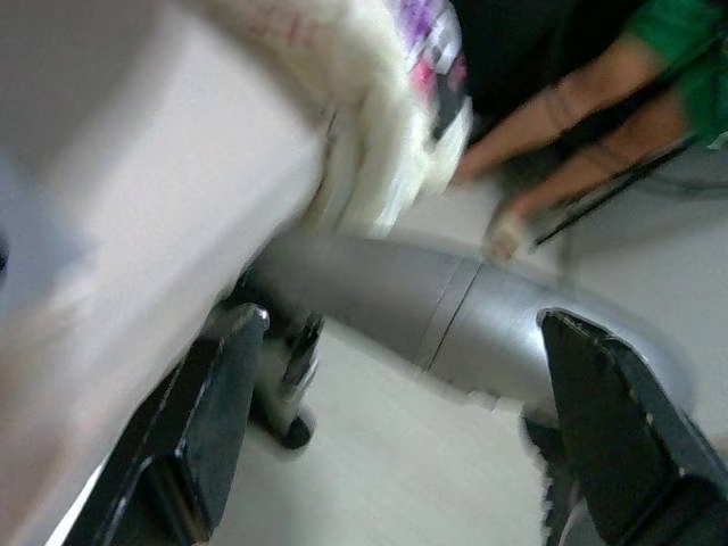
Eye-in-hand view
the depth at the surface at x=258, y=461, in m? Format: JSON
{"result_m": 0.783}

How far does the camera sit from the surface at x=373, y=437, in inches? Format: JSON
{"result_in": 33.8}

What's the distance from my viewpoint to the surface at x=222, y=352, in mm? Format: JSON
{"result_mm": 83}

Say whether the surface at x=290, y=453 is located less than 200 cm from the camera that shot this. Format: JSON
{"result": true}

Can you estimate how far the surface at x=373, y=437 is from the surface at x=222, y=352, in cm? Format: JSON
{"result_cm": 83.1}

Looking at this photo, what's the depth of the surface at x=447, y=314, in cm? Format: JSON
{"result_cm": 30.2}

